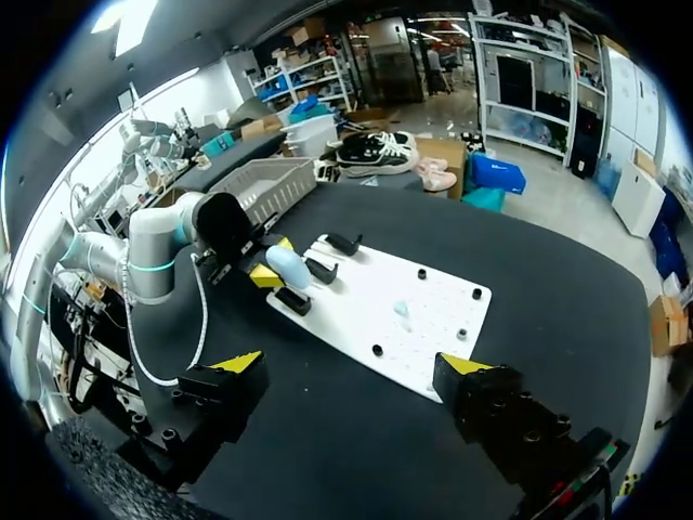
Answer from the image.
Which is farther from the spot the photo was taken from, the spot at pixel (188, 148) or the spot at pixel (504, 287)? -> spot at pixel (188, 148)
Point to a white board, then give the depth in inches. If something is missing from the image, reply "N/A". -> (434, 325), 10.1 in
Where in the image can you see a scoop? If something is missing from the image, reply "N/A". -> N/A
